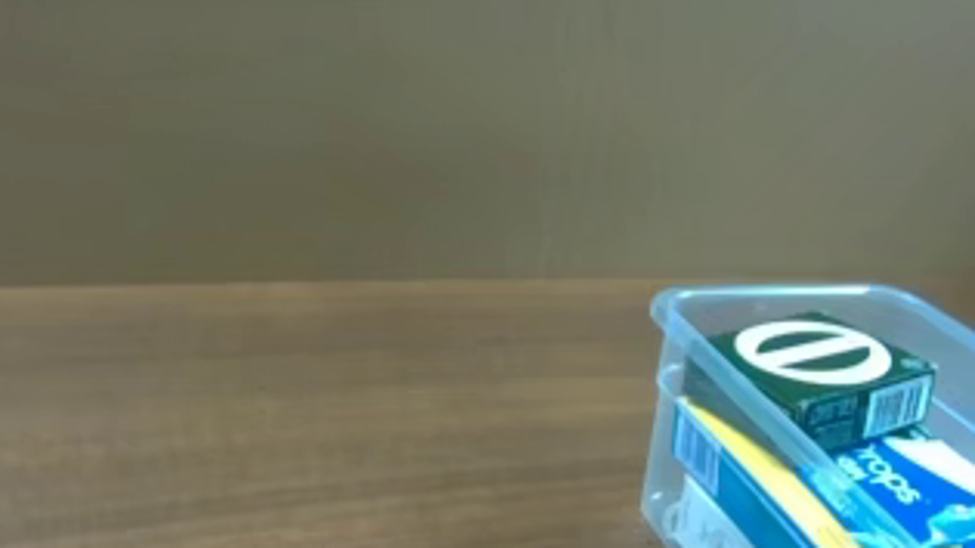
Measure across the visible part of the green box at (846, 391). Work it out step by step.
Real span ~ 7.6 cm
Edge pixels: (725, 335), (916, 423)
Span in pixels = sqrt((916 - 725)**2 + (423 - 335)**2) = 210 px
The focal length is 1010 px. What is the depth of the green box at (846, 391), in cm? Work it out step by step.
Depth = focal length * real span / span in pixels = 1010 * 7.6 / 210 = 36.6 cm
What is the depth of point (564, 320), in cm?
61.2
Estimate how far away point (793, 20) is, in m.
0.629
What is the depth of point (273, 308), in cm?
58.0
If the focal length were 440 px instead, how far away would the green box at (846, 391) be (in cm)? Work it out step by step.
Depth = focal length * real span / span in pixels = 440 * 7.6 / 210 = 15.9 cm
